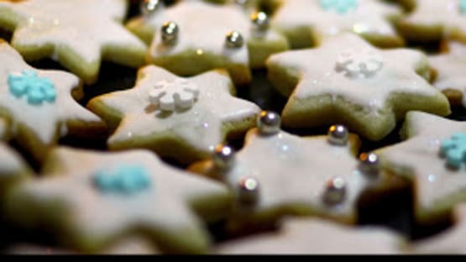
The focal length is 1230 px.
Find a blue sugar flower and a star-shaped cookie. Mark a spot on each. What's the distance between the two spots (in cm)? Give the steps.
Blue sugar flower: at (123, 180), depth ≈ 29.1 cm
Star-shaped cookie: at (118, 201), depth ≈ 28.8 cm
Gap across the image ≈ 0.5 cm
Depth gap = 29.1 − 28.8 = 0.3 cm
Total distance = √(gap across the image² + depth gap²) = √(0.5² + 0.3²) = 0.6 cm
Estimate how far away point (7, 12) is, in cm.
36.8
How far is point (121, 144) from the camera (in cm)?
32.4
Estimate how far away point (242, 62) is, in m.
0.36
